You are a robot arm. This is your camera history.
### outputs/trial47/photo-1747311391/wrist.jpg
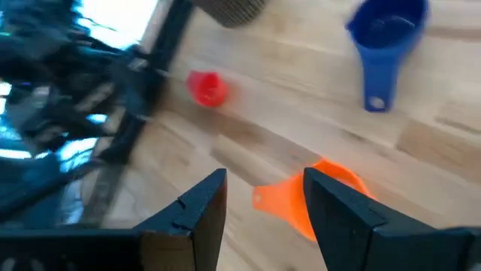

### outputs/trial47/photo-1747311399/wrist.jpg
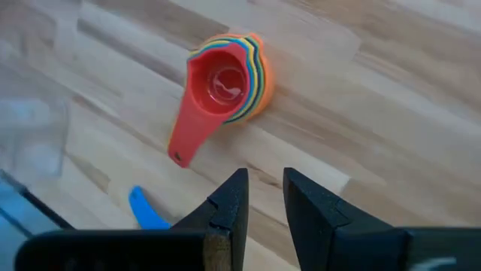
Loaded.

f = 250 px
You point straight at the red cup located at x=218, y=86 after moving 3.8 centimeters to the left and 1.8 centimeters up.
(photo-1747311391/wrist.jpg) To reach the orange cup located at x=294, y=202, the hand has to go right.
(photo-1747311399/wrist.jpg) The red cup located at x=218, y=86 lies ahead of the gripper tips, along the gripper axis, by 14.6 centimeters.
